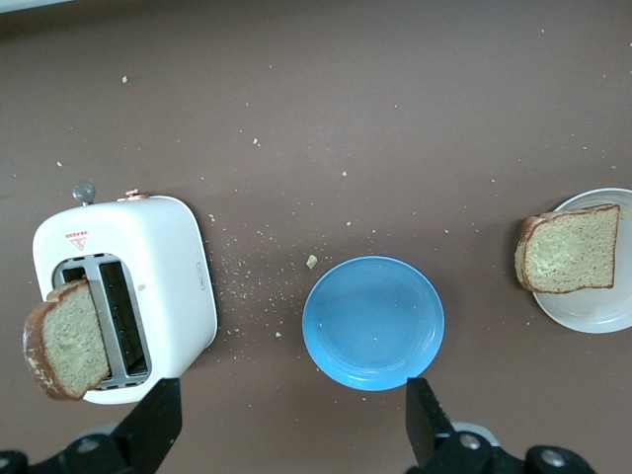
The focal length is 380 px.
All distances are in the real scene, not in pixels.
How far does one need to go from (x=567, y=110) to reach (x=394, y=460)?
563 mm

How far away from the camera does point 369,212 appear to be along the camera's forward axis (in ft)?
1.754

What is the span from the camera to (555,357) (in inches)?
21.70

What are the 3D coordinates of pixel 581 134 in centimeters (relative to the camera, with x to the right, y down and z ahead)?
(34.8, -14.2, 50.4)

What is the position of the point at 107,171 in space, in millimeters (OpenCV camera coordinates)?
(-304, -100, 544)

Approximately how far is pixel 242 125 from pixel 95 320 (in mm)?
303

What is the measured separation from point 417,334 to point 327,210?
21.8 centimetres

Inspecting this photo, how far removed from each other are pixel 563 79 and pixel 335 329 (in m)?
0.454

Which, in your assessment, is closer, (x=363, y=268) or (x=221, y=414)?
(x=363, y=268)

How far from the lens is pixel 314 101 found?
1.692 feet

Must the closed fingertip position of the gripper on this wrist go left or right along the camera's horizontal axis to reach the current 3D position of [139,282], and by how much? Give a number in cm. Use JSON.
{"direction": "left", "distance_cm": 17.6}

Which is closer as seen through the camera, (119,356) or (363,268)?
(119,356)

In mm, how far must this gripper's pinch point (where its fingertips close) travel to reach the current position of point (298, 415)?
471

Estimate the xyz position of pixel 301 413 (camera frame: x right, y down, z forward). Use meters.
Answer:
(-0.027, 0.265, 0.586)

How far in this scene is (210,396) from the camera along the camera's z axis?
59.0cm

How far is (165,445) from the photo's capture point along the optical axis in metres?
0.135

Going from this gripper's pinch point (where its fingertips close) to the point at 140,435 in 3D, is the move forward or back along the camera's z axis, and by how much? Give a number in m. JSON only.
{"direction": "back", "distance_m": 0.049}

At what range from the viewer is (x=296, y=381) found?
1.898 feet

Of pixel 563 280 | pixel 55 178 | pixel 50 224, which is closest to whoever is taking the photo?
pixel 50 224

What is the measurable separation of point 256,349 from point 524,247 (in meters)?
0.398

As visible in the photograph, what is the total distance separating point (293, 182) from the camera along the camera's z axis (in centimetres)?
53.4

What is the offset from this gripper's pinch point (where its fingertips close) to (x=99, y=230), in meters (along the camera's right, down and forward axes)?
(-0.216, -0.073, 0.226)

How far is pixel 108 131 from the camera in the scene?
0.536m

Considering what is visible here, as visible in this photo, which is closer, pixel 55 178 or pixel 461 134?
pixel 461 134

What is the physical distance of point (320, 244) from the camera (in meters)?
0.545

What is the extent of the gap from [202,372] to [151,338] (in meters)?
0.206

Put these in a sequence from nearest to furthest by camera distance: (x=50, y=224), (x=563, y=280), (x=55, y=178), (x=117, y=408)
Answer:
(x=50, y=224) → (x=563, y=280) → (x=55, y=178) → (x=117, y=408)
